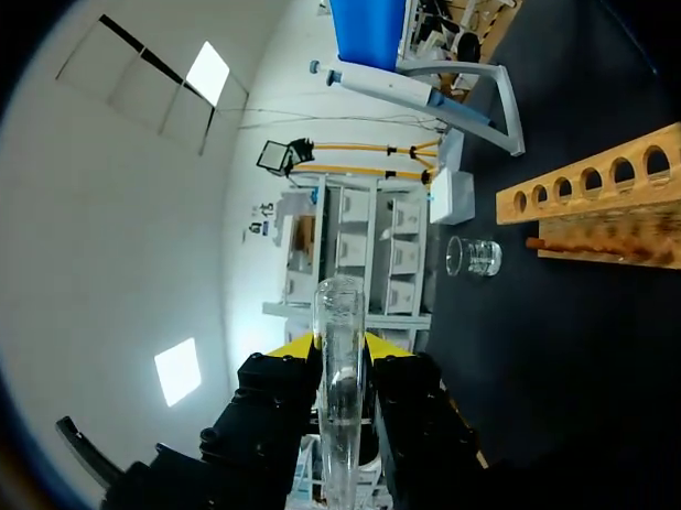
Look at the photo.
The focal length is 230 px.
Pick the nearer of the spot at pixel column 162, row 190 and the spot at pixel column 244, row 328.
I'd say the spot at pixel column 162, row 190.

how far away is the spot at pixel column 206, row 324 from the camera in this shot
Somewhere near 2.3 metres.

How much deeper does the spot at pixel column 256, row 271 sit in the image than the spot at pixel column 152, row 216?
Roughly 1.0 metres farther from the camera.

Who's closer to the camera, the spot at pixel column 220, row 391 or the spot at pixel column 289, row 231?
The spot at pixel column 289, row 231 is nearer the lens.

